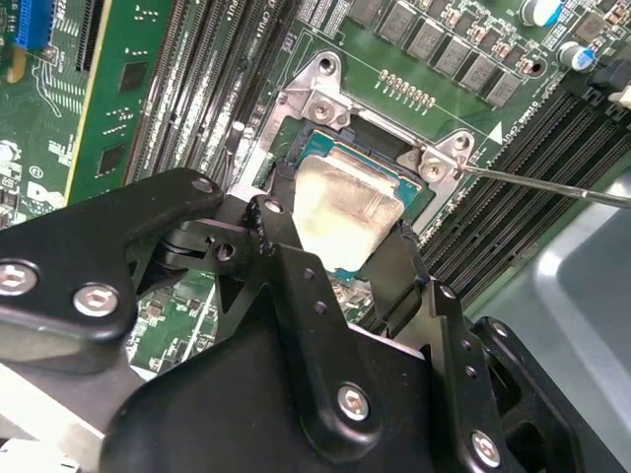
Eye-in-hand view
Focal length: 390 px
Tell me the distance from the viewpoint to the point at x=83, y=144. About 11.2 cm
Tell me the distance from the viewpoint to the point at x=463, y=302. About 18.3 cm
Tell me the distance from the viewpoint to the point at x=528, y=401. About 9.4 cm
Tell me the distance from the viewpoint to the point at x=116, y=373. About 6.1 cm
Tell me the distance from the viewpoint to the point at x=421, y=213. About 15.7 cm
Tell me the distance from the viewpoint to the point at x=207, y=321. About 19.8 cm
